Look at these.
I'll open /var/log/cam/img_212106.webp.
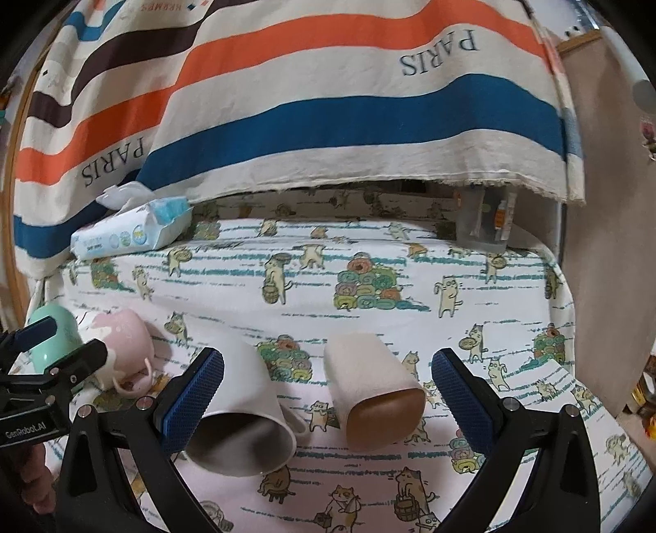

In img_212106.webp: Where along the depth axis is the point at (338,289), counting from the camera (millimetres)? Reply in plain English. Looks like 269 millimeters.
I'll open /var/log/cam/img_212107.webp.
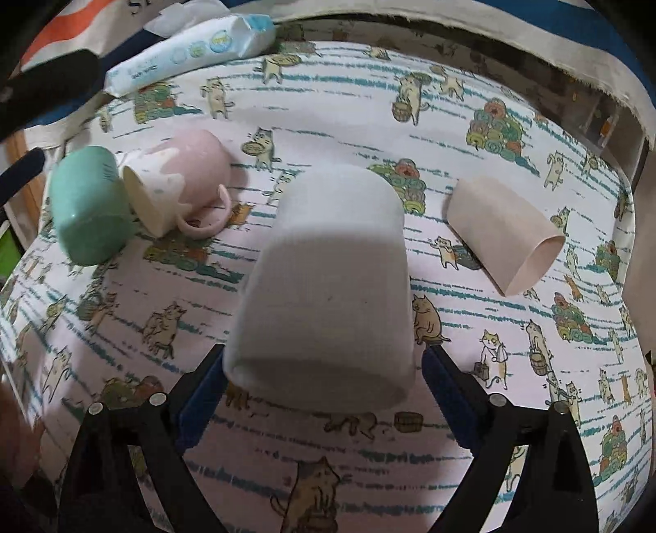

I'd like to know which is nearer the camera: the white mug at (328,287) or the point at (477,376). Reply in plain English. The white mug at (328,287) is closer.
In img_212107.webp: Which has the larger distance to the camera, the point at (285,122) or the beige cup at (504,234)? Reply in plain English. It's the point at (285,122).
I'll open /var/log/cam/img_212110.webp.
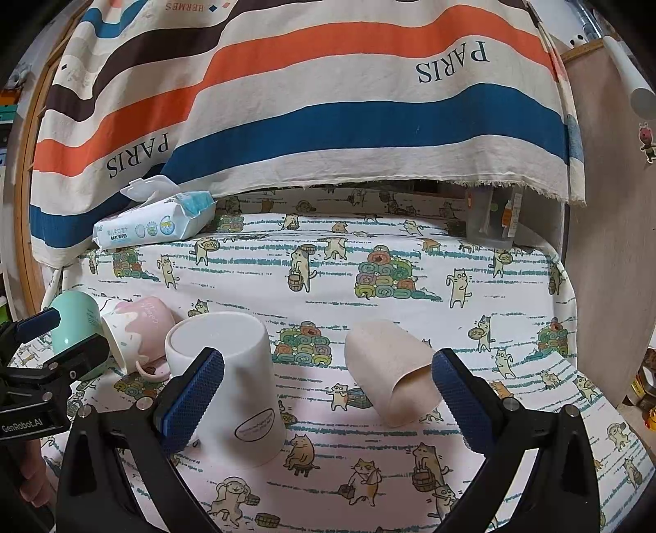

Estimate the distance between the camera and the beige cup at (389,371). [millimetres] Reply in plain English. 191 millimeters from the camera.
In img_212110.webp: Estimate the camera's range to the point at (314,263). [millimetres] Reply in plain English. Close to 290 millimeters.
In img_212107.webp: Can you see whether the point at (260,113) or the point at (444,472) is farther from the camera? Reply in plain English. The point at (260,113) sits farther back.
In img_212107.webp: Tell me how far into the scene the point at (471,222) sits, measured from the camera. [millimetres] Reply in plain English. The point at (471,222) sits about 194 millimeters away.
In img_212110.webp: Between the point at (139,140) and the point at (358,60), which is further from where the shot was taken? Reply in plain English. It's the point at (139,140).
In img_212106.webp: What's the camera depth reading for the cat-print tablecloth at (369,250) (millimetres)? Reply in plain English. I'd estimate 266 millimeters.
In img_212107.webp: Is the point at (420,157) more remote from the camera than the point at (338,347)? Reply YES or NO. YES
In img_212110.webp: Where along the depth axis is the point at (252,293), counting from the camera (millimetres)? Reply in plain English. Around 301 millimeters.
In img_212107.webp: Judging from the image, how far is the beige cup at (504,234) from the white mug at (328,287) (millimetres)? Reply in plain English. About 157 millimeters, straight-line.
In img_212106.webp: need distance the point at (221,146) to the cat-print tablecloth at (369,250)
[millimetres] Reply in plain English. It comes to 246 millimeters.
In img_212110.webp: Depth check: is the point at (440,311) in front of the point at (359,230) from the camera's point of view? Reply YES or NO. YES
